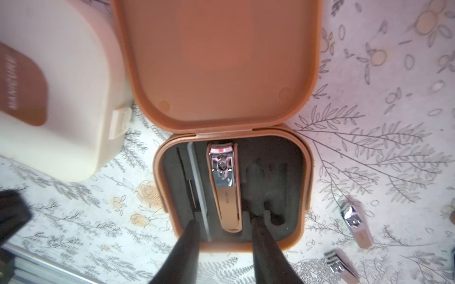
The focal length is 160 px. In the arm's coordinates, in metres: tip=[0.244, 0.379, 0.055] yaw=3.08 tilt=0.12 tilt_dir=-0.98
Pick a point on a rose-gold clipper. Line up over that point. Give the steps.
Rose-gold clipper: at (225, 186)
Where the gripper would land: (228, 202)
Error right in the picture: about -0.002 m
Error up in the picture: about 0.013 m
Picture right, in the arm's axes = (cos(yaw), sin(yaw)) = (cos(3.08), sin(3.08)) = (-0.998, 0.062)
Picture up, in the arm's axes = (-sin(yaw), cos(yaw)) = (-0.062, -0.998)
Move = error right * picture right + error up * picture up = -0.002 * (-0.998, 0.062) + 0.013 * (-0.062, -0.998) = (0.001, -0.013) m
Goal = tip + move = (0.244, 0.379) + (0.001, -0.013) = (0.245, 0.366) m
Length of the move = sqrt(0.001^2 + (-0.013)^2) = 0.013 m
Already lined up (within 0.02 m)? 0.013 < 0.02, so yes
